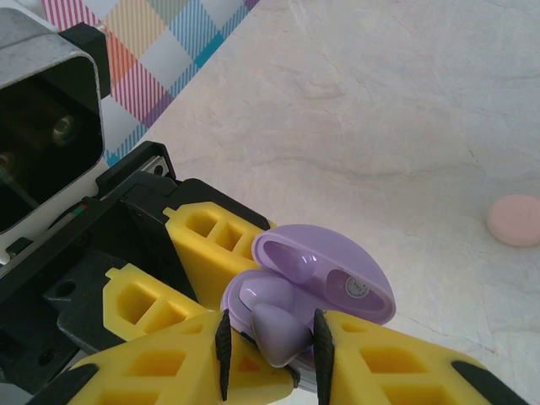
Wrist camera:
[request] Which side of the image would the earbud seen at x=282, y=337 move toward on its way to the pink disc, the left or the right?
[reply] Right.
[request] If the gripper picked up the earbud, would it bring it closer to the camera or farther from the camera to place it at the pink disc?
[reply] Farther.
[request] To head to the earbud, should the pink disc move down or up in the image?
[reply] Down.
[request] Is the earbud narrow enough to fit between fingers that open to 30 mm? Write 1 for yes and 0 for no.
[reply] 1
